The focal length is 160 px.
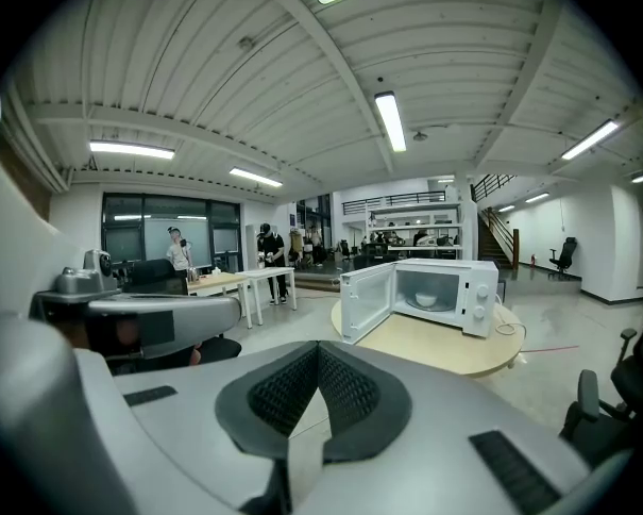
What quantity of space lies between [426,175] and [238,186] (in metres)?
4.887

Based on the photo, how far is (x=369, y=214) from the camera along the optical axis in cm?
342.7

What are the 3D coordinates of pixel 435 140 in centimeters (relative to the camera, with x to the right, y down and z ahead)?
(207.3, -212.7, 219.6)

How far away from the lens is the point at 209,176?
314.5cm

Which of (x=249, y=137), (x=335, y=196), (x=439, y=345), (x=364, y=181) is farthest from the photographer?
(x=335, y=196)

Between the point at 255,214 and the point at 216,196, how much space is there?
1.296 meters

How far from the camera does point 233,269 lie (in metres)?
4.570

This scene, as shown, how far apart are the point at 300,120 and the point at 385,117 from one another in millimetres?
1189

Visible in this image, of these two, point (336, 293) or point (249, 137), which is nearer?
point (249, 137)

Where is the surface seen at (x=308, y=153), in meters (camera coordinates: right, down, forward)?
(-0.244, -2.038, 2.830)

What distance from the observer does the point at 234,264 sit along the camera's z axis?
459.6 centimetres

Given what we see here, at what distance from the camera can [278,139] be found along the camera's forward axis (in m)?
2.302

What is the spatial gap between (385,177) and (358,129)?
68.67 inches

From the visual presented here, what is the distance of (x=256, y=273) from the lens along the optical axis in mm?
2382

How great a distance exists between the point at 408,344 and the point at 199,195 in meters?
5.089

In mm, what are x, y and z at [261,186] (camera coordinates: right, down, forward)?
(-1677, -2009, 4169)

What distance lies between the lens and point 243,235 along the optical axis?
4563mm

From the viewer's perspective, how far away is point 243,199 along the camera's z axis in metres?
4.366

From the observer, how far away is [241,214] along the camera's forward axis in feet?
14.878

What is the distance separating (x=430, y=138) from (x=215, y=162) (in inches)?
163.01

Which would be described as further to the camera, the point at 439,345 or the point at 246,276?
the point at 246,276

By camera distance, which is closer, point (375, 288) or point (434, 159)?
point (375, 288)

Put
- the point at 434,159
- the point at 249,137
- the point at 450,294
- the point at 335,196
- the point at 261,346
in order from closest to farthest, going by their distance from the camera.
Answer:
the point at 450,294
the point at 261,346
the point at 249,137
the point at 434,159
the point at 335,196
